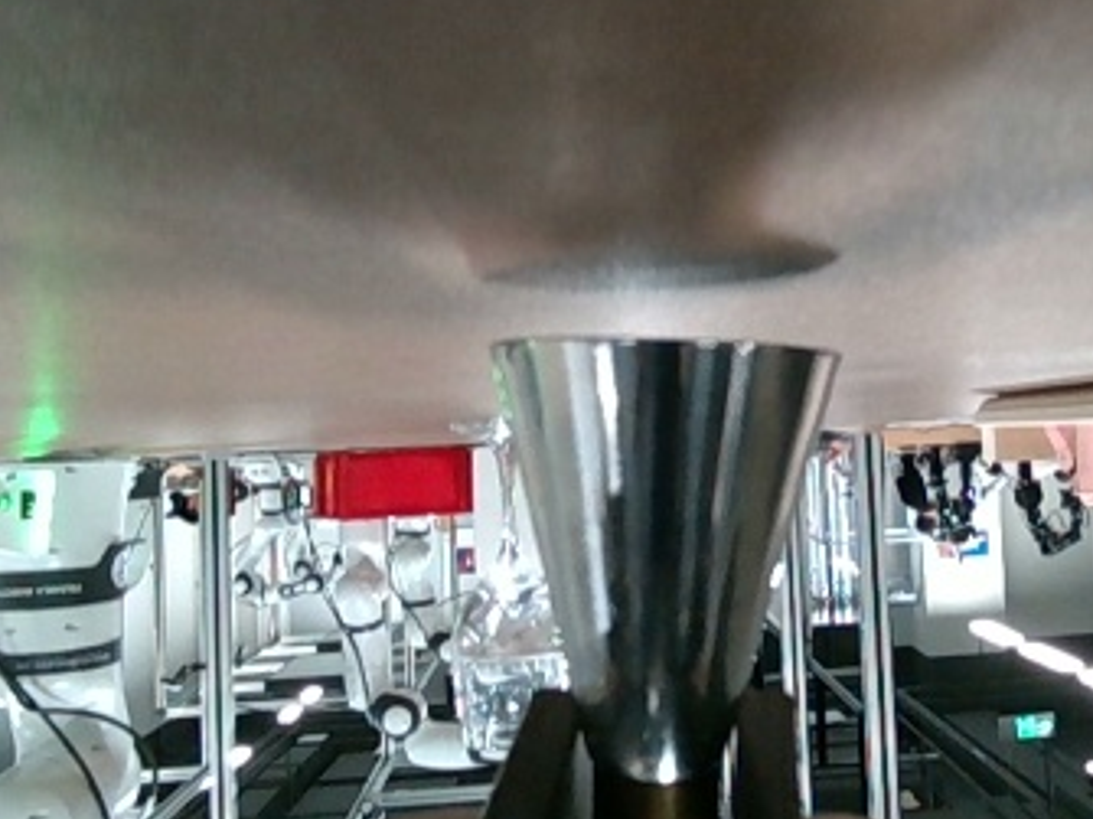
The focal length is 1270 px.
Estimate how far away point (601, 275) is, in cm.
14.9
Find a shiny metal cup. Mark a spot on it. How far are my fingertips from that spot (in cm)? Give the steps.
Where the fingertips would meet: at (658, 811), depth ≈ 16.4 cm
Shiny metal cup: at (657, 448), depth ≈ 12.3 cm
Ahead = object depth - fingertip depth = 12.3 - 16.4 = -4.1 cm
Right of the fingertips ≈ 0.3 cm
Down from the fingertips ≈ -5.1 cm
Straight-line distance = √(ahead² + right² + down²) = √((-4.1)² + 0.3² + (-5.1)²) = 6.6 cm
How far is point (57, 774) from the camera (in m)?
1.16
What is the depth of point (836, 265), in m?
0.15
